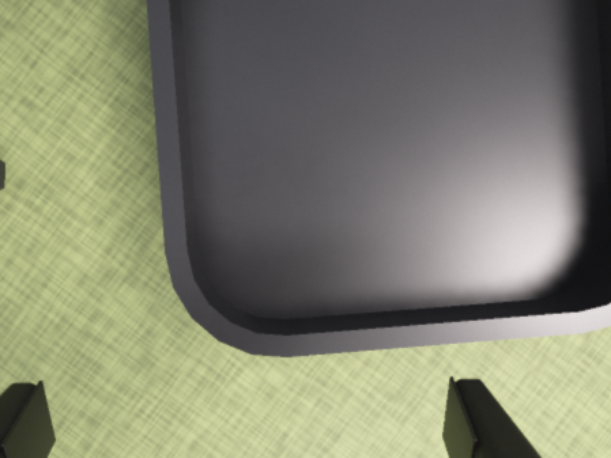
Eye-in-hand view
[INFO] the spot at (321, 402) observed depth: 225 millimetres
[INFO] the spot at (143, 193) z-depth: 219 millimetres
